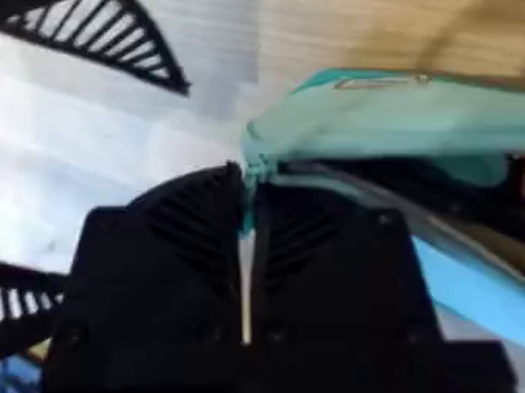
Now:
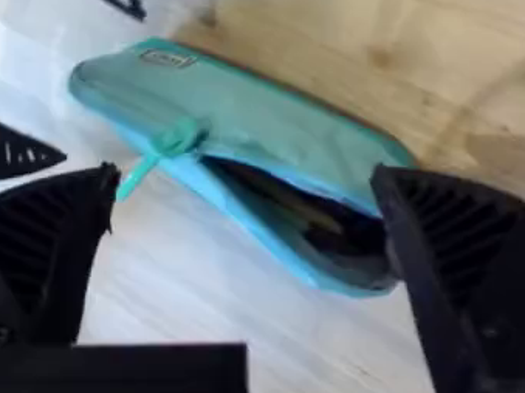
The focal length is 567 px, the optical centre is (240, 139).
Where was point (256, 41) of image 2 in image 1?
[464, 48]
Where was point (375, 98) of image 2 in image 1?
out of view
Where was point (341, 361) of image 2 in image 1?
out of view
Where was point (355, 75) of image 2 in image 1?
out of view
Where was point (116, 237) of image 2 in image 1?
hidden
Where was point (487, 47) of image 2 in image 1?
out of view
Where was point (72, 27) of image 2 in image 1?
hidden
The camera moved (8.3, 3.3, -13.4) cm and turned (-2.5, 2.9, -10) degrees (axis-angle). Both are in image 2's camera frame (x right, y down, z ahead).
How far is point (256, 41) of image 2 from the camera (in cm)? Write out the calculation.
In image 1: (464, 48)
Lens distortion: small
Without the rotation = (464, 48) rotated by (2.5, -2.9, 10) degrees = (447, 62)
Shift in x = 447 - 256 = 191 px
Pixels from centre = 447 - 240 = 207 px
Depth = (focal length * move right - pixels from centre * move ahead) / shift = (567 * 8.3 - 207 * (-13.4)) / 191 = (4706.1 - (-2773.8)) / 191 = 7479.9 / 191 = 39.2 cm
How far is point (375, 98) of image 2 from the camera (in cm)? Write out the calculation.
In image 1: out of view, so can't triangulate
Depth: about 35.7 cm
